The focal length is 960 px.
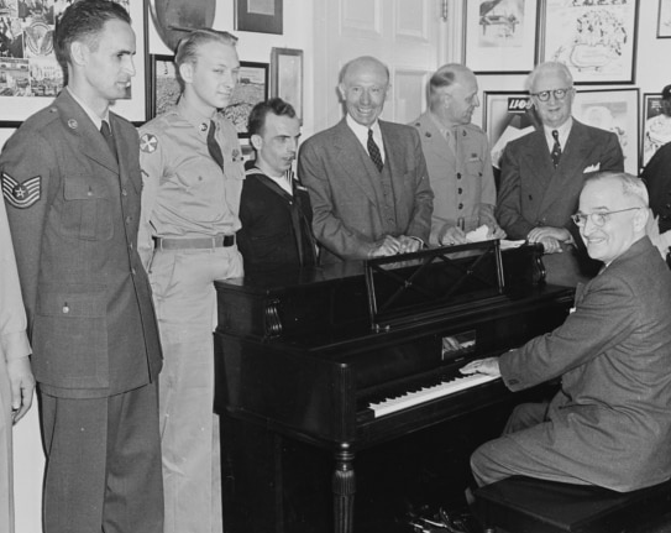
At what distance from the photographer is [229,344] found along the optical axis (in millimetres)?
3348

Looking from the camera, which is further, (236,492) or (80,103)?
(236,492)

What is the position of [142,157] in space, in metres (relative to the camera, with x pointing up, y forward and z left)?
(0.38, 3.30, 0.67)

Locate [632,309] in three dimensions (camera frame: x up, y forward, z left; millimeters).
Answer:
(-137, 3034, -936)

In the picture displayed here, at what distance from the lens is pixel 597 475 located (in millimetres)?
3049

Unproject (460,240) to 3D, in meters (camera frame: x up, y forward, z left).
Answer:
(0.11, 4.18, -0.54)

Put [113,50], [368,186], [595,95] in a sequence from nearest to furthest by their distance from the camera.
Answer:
[113,50] < [368,186] < [595,95]

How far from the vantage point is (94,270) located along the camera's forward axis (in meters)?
2.94

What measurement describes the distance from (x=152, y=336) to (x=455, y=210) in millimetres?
2009

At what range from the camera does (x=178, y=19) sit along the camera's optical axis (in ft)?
12.6

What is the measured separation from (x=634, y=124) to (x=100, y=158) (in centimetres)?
353

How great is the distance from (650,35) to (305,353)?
3350 millimetres

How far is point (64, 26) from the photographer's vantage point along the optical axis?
115 inches

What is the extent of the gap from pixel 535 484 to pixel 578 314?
1.85 ft

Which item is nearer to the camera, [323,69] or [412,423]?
[412,423]

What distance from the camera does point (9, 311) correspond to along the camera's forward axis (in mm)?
2725

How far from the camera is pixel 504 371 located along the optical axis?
131 inches

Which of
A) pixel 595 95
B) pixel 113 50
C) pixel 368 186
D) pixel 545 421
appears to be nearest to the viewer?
pixel 113 50

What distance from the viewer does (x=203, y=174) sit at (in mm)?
3402

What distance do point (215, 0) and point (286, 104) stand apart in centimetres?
61

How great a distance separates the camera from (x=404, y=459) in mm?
3918

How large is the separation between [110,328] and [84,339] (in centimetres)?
9

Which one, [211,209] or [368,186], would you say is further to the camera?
[368,186]
